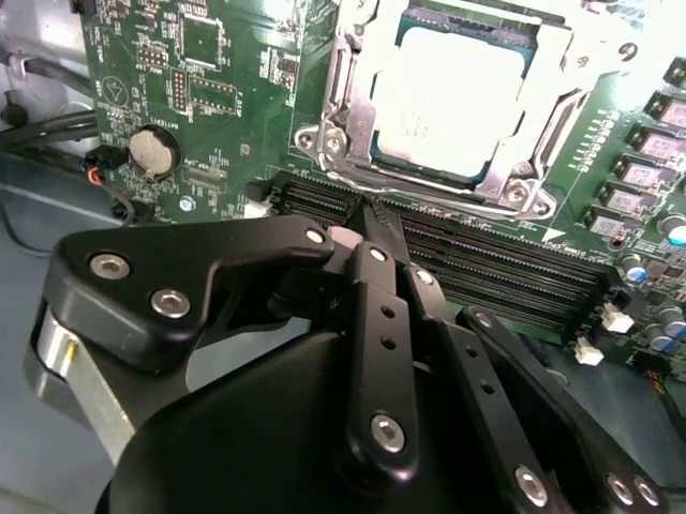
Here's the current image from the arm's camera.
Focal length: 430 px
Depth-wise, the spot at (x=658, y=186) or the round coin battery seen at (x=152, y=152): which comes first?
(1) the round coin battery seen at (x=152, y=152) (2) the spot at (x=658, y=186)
2
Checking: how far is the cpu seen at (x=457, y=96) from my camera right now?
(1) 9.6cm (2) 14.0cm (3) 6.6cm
2
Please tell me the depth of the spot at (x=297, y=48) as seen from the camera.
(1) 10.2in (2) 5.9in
2
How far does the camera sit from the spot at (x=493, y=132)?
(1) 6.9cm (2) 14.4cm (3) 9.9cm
2
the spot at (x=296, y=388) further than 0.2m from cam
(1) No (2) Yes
1
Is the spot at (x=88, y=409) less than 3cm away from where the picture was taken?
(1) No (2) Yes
1
